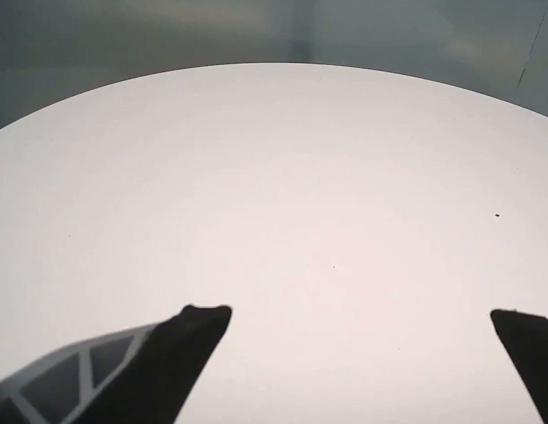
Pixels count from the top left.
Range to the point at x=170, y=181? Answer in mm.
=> 409 millimeters.
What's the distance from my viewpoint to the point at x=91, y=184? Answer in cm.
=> 39.9 centimeters.
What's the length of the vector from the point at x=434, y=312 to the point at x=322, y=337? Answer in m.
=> 0.087 meters.
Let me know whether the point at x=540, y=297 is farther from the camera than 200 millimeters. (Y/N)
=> Y.
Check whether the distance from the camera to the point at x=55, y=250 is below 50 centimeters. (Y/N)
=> Y.
